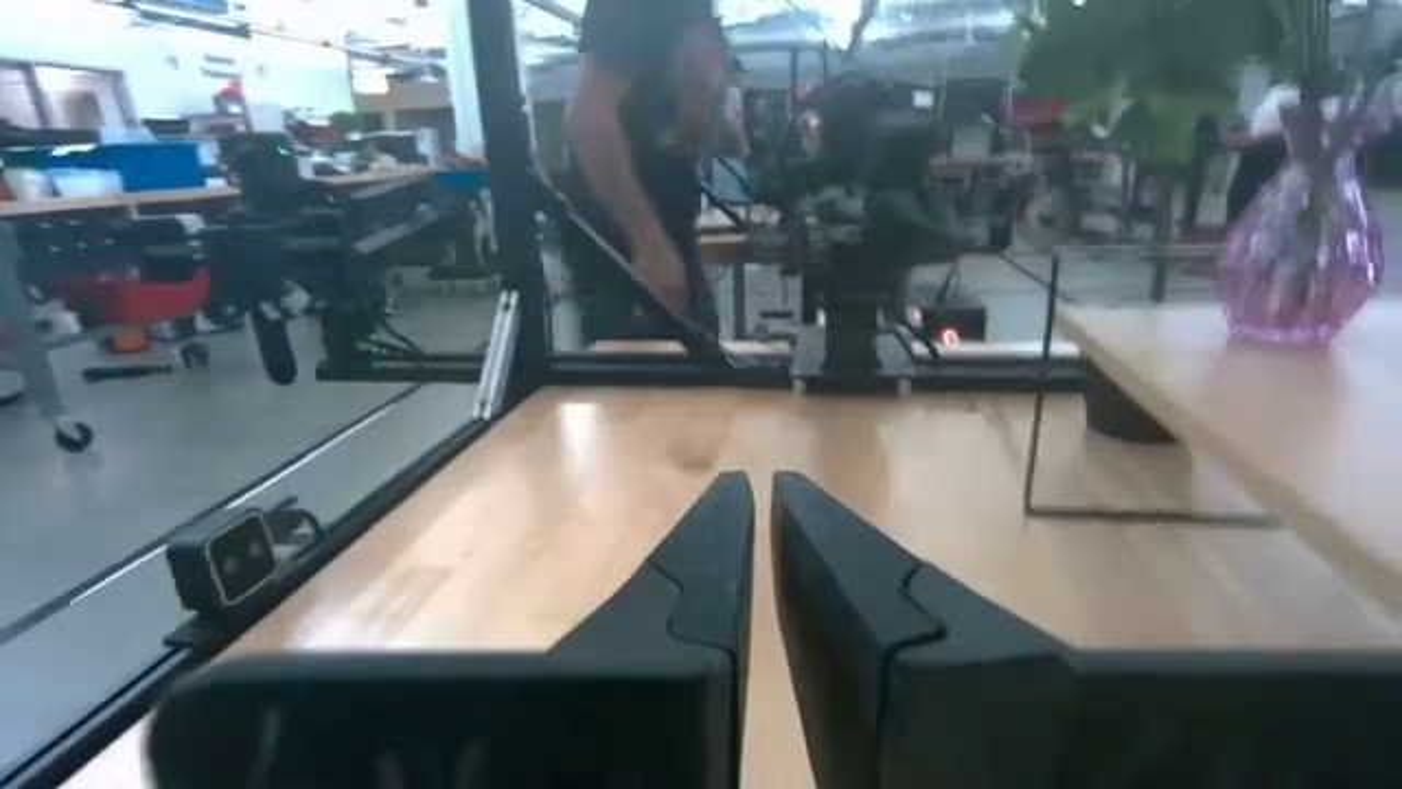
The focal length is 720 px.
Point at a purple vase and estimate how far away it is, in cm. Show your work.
Pixel: (1302, 250)
Endpoints: (1301, 110), (1301, 342)
Size in pixels = 342 - 110 = 232 px
Physical size ≈ 10.9 cm
Distance from the camera = focal length · physical size / size in pixels = 720 · 10.9 / 232 = 33.8 cm
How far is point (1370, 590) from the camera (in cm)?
18.1
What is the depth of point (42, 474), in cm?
261.0
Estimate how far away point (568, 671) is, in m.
0.034
